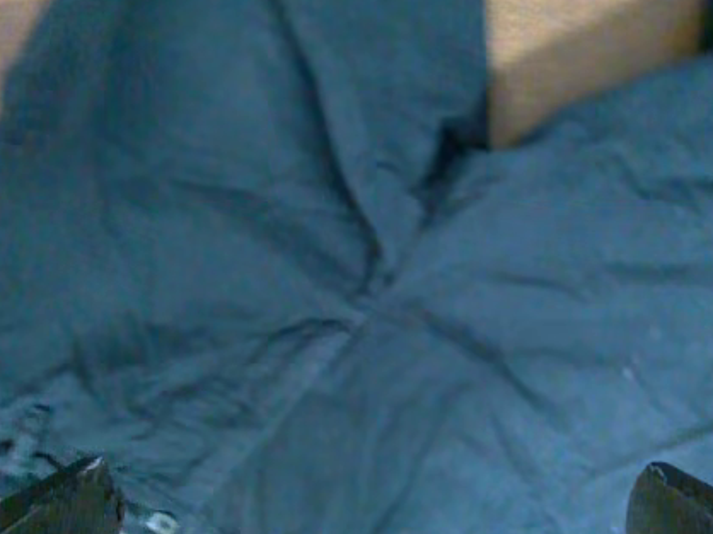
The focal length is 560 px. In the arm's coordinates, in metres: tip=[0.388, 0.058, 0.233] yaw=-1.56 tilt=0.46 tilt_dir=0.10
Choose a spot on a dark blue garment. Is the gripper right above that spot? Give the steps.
Dark blue garment: pixel (379, 330)
Where the gripper would land: (391, 357)
Error right in the picture ≈ -0.008 m
Error up in the picture ≈ 0.017 m
Picture right, in the arm's axes = (cos(yaw), sin(yaw)) = (cos(-1.56), sin(-1.56)) = (0.011, -1.000)
Picture up, in the arm's axes = (-sin(yaw), cos(yaw)) = (1.000, 0.011)
Move = error right × picture right + error up × picture up = -0.008 × (0.011, -1.000) + 0.017 × (1.000, 0.011) = (0.017, 0.008) m
Goal = tip + move = (0.388, 0.058) + (0.017, 0.008) = (0.405, 0.066) m
Length of the move = √(0.017² + 0.008²) = 0.019 m
Lined up (within 0.02 m)? 0.019 < 0.02, so yes
